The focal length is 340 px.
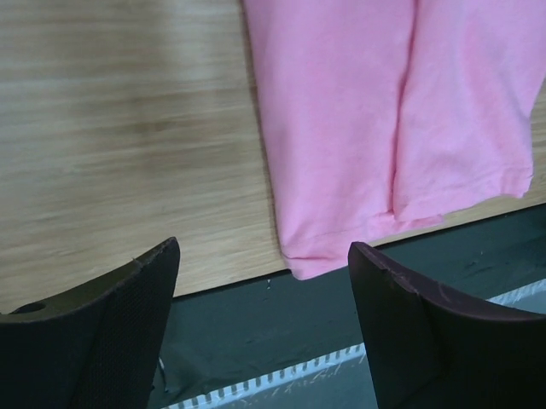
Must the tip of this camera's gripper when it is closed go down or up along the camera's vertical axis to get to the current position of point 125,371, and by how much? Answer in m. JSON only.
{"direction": "down", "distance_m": 0.027}

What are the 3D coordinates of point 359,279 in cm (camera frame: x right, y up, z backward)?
(3.4, -2.8, -13.1)

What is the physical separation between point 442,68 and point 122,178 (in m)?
0.198

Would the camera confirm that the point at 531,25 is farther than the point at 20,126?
Yes

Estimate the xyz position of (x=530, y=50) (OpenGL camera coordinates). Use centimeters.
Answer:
(17.4, 10.6, -22.5)

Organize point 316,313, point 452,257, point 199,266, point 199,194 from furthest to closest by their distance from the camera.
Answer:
point 452,257 → point 316,313 → point 199,266 → point 199,194

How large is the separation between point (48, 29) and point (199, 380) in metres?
0.245

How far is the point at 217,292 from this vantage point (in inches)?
9.04

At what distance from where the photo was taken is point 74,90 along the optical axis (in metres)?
0.148

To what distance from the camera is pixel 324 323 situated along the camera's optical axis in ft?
0.925

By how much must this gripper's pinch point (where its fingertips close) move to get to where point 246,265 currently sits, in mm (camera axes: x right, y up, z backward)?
(-15, -22, -79)

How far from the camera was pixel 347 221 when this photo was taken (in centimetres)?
22.3

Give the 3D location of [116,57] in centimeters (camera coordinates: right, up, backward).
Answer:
(-7.0, 6.6, -14.8)

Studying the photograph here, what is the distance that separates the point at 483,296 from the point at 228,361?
0.275 metres

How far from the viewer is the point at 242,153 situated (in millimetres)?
190

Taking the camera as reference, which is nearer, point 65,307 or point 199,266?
point 65,307

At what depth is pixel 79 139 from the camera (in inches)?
6.21

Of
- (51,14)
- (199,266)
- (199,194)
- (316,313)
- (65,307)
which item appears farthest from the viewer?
(316,313)

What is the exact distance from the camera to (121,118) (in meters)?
0.160

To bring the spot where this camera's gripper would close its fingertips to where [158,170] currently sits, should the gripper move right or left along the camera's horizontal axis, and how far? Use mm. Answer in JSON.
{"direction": "left", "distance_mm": 58}

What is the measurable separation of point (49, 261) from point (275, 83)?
15.5cm

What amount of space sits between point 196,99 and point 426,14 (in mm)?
138

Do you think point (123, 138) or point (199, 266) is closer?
point (123, 138)

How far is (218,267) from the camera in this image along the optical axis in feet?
0.727

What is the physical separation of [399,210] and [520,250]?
20.2 cm

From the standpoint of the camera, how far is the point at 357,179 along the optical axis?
0.715 feet

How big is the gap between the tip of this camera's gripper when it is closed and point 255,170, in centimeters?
6.3
